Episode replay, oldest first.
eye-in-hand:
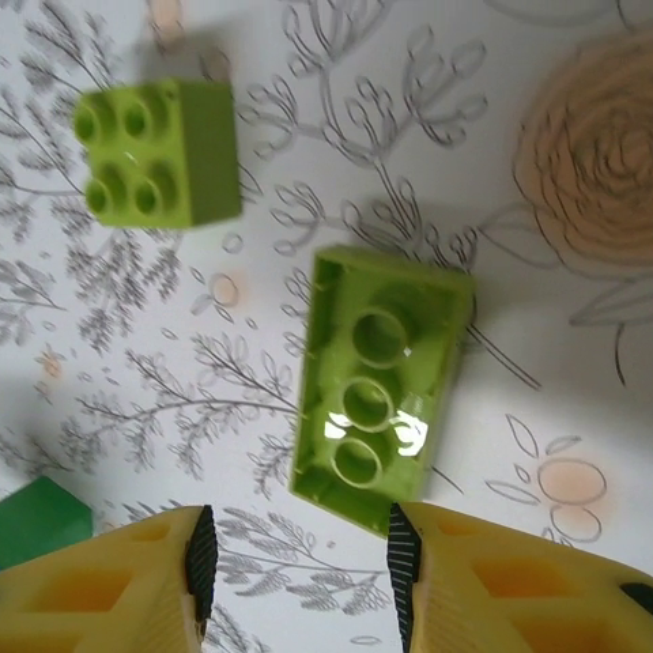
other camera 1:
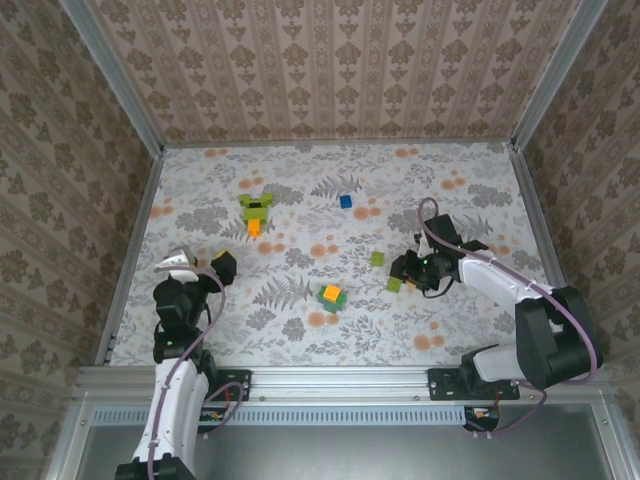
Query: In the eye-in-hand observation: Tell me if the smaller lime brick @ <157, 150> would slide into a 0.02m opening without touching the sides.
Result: No.
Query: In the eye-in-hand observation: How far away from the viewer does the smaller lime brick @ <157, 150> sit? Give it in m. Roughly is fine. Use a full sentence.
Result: The camera's distance to the smaller lime brick @ <157, 150> comes out to 0.12m.
